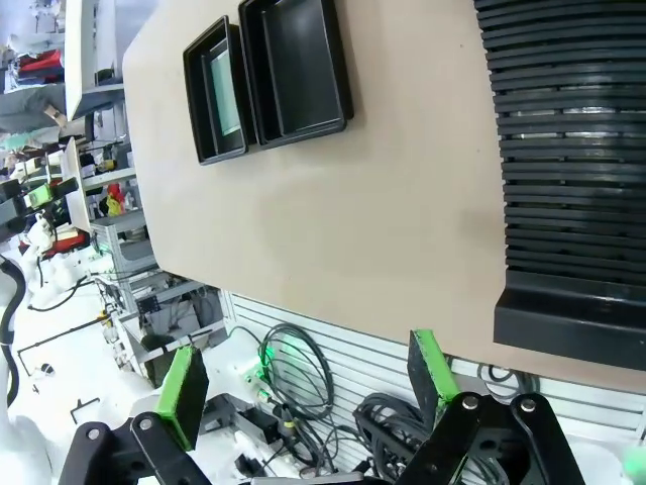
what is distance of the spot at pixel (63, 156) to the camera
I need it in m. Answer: 2.187 meters
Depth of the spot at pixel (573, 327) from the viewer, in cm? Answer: 20.1 centimeters
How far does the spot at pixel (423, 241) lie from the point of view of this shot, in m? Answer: 0.328 meters
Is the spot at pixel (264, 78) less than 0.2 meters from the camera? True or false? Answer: false
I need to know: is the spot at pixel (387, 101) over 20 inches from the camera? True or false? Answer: false
